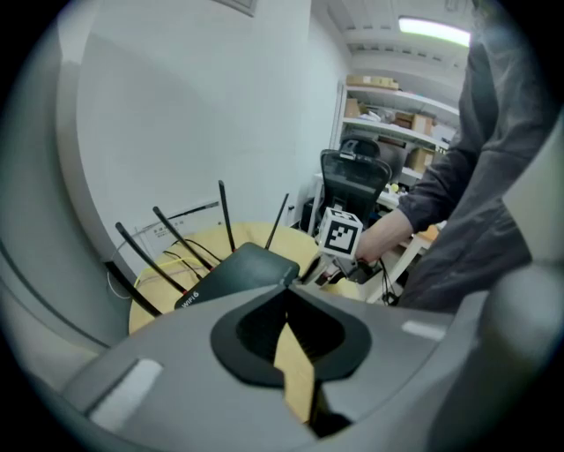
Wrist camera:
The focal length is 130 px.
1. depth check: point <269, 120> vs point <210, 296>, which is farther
Point <269, 120>, it's more distant.
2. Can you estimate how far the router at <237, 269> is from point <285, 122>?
Just about 70.7 cm.
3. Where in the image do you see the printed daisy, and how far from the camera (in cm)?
I don't see the printed daisy anywhere in the frame.
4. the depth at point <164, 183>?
It's 31.8 cm away.
